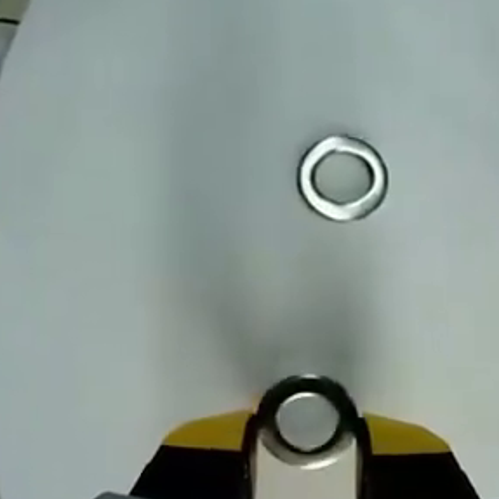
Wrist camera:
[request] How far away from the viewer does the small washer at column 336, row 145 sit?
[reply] 13.8 cm.
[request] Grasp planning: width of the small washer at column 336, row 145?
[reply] 3.3 cm.
